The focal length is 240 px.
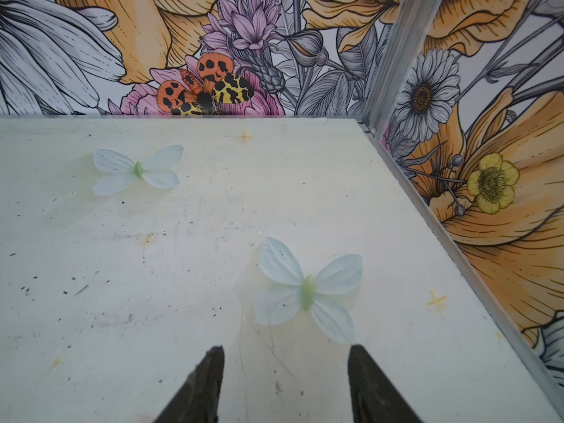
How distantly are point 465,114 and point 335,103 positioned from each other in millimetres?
215

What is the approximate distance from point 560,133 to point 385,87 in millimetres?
258

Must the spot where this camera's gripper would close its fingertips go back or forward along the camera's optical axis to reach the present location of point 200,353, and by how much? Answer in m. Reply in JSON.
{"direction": "forward", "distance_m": 0.082}

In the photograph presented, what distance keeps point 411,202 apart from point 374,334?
0.578 ft

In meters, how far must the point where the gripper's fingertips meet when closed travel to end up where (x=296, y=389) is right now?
0.097

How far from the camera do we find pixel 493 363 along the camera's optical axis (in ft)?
0.616

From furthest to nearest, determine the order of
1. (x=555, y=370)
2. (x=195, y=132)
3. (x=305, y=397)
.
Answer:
(x=195, y=132) > (x=555, y=370) > (x=305, y=397)

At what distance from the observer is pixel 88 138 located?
0.320 metres

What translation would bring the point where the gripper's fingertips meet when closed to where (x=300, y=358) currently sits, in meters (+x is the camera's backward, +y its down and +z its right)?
(-0.085, 0.051, 0.013)

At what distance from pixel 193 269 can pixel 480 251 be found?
1.137 feet

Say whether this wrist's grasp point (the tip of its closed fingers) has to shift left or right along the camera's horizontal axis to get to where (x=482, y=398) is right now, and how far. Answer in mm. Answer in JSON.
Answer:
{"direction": "right", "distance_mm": 152}

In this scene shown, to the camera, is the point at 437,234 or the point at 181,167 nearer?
the point at 437,234

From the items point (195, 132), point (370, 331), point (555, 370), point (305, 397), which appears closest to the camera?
point (305, 397)

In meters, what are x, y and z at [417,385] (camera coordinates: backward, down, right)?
(-0.172, 0.124, 0.103)

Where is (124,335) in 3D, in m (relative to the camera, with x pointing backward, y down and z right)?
(-0.177, 0.088, -0.118)

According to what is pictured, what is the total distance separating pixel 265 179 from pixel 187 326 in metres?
0.177

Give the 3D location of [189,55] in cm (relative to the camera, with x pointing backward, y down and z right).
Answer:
(-36.1, -21.4, -13.7)

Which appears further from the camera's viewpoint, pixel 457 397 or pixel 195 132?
pixel 195 132

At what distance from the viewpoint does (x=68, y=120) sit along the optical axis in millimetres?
339

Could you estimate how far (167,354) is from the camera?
0.563 feet

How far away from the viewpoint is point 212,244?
23.5 centimetres

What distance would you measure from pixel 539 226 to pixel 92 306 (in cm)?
42.3

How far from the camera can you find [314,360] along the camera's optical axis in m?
0.177

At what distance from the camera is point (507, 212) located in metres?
0.266

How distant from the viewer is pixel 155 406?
15.2cm

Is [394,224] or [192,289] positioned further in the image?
[394,224]

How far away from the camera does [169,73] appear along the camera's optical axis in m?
0.373
